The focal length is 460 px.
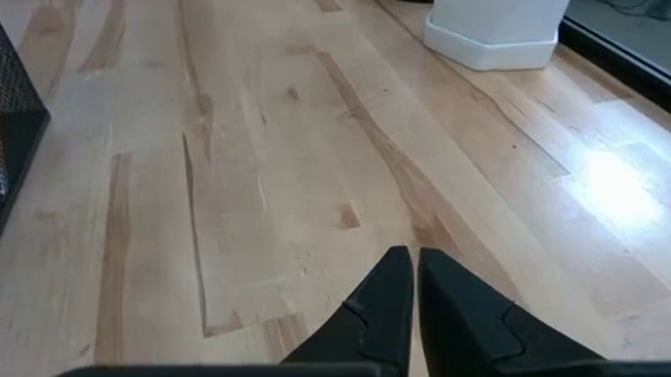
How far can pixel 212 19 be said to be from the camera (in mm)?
486

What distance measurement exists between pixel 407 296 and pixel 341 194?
19.6 cm

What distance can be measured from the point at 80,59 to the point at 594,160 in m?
0.419

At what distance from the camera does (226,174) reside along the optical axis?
11.49 inches

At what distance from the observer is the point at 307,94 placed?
1.199 feet

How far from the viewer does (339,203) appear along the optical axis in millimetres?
268

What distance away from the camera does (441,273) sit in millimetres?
87

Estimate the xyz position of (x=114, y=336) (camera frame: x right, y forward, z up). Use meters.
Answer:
(-0.094, 0.207, -0.063)

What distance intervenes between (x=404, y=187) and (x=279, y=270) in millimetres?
92

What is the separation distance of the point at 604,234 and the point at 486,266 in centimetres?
7.4

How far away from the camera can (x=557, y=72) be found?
39.2 cm

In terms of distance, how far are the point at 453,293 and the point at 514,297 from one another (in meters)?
0.153

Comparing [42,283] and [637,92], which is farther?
[637,92]

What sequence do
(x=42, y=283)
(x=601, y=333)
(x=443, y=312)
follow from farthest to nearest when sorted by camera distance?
1. (x=42, y=283)
2. (x=601, y=333)
3. (x=443, y=312)

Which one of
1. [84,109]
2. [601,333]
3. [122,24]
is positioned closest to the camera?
[601,333]

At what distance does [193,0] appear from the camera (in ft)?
1.742

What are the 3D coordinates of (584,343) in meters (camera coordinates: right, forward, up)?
(0.109, 0.193, -0.068)

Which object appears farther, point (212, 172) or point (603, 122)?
point (603, 122)

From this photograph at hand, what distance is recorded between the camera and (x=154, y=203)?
273 mm

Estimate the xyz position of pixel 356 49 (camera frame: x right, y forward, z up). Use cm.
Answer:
(2.0, 43.0, 12.9)

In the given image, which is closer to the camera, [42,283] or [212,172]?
[42,283]

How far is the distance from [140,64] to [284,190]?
217 millimetres

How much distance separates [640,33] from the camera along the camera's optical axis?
2232mm
